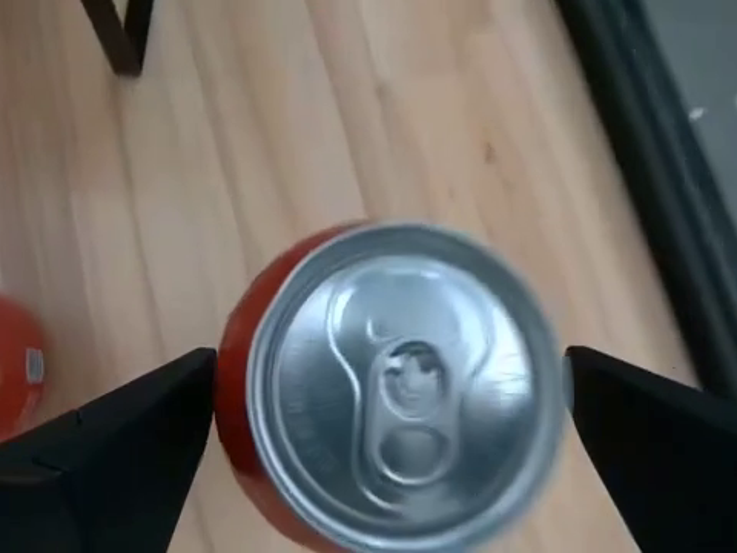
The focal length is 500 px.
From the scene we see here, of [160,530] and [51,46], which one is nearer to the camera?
[160,530]

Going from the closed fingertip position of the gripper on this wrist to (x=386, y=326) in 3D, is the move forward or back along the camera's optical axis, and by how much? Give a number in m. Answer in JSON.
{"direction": "back", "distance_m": 0.020}

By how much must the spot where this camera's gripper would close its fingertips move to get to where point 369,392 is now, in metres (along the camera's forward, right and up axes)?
(-0.023, -0.006, -0.001)

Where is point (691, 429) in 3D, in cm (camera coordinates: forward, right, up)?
(7.4, 4.7, -2.2)

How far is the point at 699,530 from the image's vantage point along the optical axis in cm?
7.3

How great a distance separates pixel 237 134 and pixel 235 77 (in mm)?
28

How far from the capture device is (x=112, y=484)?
6.7 cm

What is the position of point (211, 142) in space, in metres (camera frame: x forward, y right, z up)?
(0.209, -0.067, 0.057)

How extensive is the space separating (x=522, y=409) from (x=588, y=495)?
15.5cm

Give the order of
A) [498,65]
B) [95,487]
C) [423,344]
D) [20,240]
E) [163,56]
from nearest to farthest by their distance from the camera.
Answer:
[95,487] → [423,344] → [20,240] → [163,56] → [498,65]

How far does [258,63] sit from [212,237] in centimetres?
8.4

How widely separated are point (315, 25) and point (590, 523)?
0.253 m

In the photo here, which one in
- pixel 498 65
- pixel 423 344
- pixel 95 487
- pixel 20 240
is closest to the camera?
pixel 95 487

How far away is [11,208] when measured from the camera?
0.187 m

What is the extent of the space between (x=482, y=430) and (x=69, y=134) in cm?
19.8

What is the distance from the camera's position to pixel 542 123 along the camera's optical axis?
248 mm

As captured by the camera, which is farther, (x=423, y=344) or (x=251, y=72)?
(x=251, y=72)

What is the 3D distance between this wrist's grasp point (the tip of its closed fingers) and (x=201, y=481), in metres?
0.114

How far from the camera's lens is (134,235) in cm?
19.4

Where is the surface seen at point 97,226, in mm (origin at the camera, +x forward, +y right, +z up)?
(192, -107, 20)

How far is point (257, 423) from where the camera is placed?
0.082m

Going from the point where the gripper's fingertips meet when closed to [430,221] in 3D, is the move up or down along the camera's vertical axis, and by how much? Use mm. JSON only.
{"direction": "up", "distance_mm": 43}

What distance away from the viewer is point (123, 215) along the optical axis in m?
0.195

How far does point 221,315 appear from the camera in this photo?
19.5cm

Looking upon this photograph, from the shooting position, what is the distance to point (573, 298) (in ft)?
0.757

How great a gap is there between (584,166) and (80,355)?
0.239 meters
